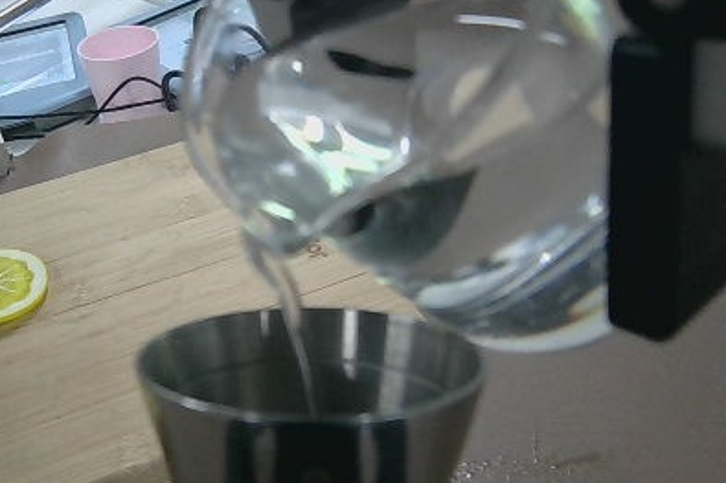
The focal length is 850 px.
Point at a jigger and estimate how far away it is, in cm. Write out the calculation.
Position in the image: (313, 463)
Endpoints: (171, 472), (451, 472)
Span in pixels = 451 - 171 = 280 px
True span ≈ 3.4 cm
Distance = focal length * true span / span in pixels = 850 * 3.4 / 280 = 10.3 cm
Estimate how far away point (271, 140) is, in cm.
10.6
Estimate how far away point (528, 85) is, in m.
0.10
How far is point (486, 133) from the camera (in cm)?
9.8
